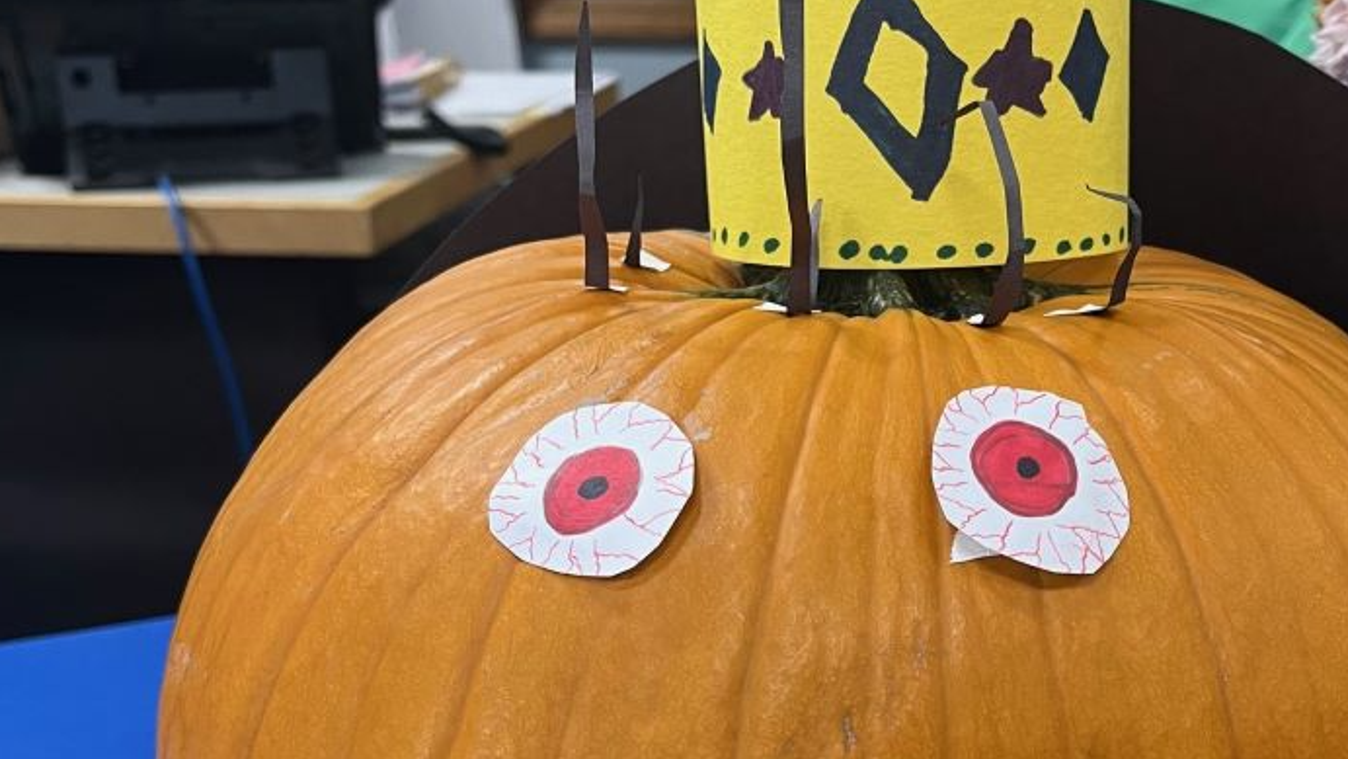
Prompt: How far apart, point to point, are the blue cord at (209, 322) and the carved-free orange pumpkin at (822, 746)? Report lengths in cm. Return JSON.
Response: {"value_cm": 105}

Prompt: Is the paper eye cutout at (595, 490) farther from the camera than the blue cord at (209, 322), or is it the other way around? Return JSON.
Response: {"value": "blue cord"}

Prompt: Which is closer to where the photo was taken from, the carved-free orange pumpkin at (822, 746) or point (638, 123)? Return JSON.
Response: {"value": "carved-free orange pumpkin at (822, 746)"}

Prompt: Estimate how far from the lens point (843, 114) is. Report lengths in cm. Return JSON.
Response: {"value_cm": 61}

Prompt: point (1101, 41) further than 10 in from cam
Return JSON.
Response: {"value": true}

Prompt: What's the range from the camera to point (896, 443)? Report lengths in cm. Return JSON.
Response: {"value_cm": 58}

